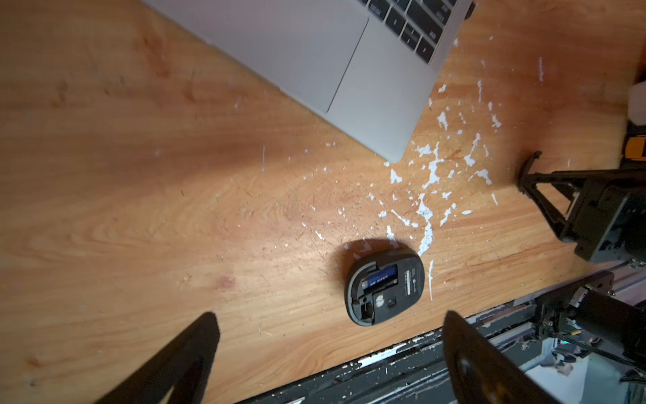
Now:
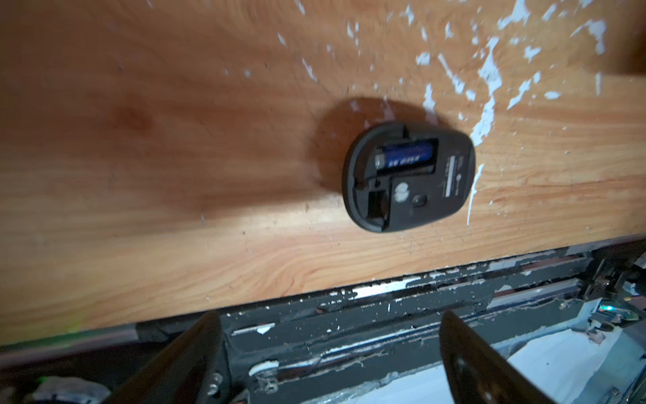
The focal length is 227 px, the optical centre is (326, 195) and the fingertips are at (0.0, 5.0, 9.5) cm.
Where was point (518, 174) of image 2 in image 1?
[458, 261]
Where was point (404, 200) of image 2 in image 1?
[382, 305]
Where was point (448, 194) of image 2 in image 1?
[409, 292]
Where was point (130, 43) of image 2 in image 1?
[227, 246]
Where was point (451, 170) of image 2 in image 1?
[408, 278]
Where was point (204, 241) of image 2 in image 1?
[259, 345]
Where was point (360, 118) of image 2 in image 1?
[350, 252]
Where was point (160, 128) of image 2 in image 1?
[239, 284]
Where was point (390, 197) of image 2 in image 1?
[373, 305]
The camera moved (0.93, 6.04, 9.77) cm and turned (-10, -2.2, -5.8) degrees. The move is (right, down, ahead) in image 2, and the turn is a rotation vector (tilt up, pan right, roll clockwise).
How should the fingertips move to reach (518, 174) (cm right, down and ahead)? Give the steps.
Same point in image 1: (458, 261)
Lens distortion: small, but non-square pixels can throw off triangulation
Depth ≈ 19.0 cm
Right of the camera ≈ 16.1 cm
Down from the camera ≈ -1.6 cm
From the fingertips = (right, down, depth) - fingertips = (16.1, -1.6, 19.0) - (0.0, 5.0, 9.5) = (16.1, -6.6, 9.5) cm
Is that point where the fingertips would close? no
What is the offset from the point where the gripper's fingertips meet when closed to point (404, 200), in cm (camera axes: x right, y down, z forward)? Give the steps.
Same point in image 1: (382, 305)
Lens distortion: small, but non-square pixels can throw off triangulation
Depth ≈ 12.9 cm
Right of the camera = (x - centre x) · depth / focal length = (404 - 326) · 12.9 / 227 = 4.4 cm
Down from the camera = (y - centre y) · depth / focal length = (200 - 195) · 12.9 / 227 = 0.3 cm
From the fingertips = (right, down, depth) - fingertips = (4.4, 0.3, 12.9) - (0.0, 5.0, 9.5) = (4.4, -4.7, 3.4) cm
Is that point where the fingertips would close? no
